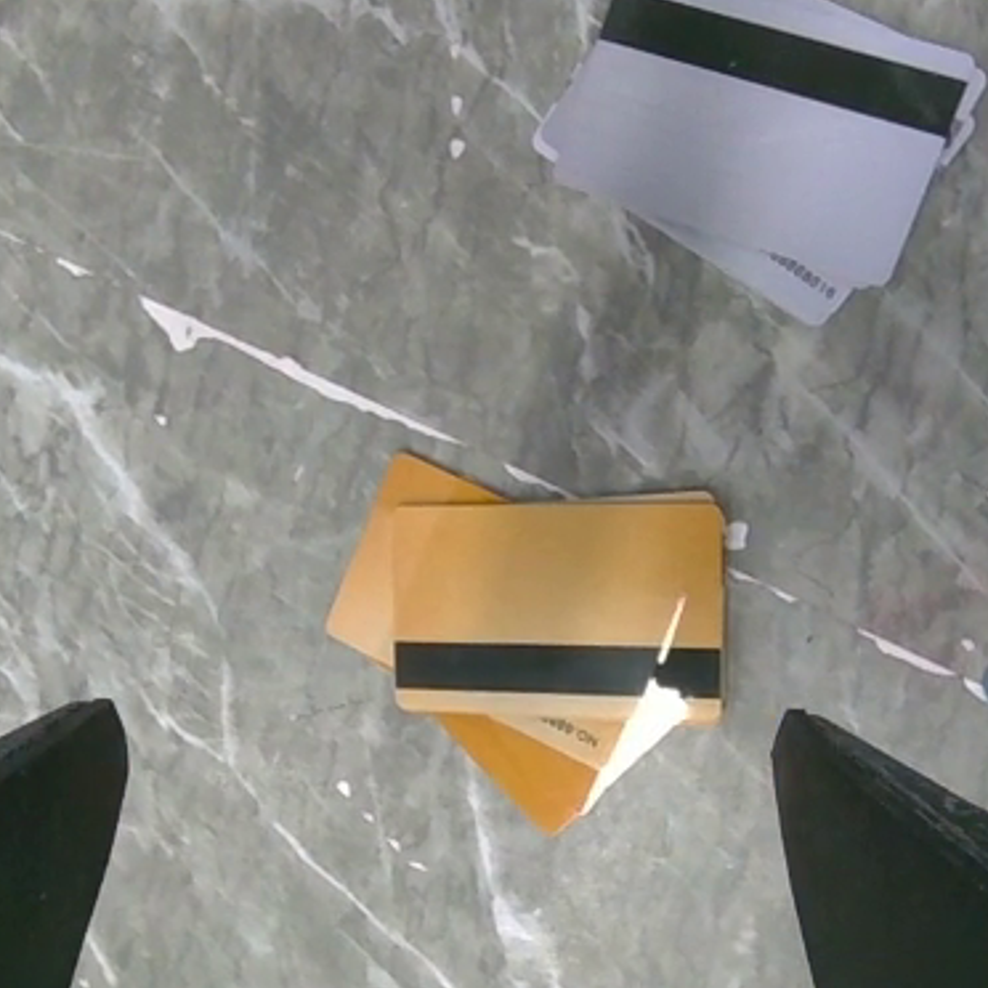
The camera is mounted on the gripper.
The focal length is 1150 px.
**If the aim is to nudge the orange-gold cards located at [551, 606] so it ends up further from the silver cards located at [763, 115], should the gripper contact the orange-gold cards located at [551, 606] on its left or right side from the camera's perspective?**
right

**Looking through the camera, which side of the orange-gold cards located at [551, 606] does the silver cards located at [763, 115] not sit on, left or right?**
left

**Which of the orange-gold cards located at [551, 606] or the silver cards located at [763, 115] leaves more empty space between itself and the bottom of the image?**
the silver cards

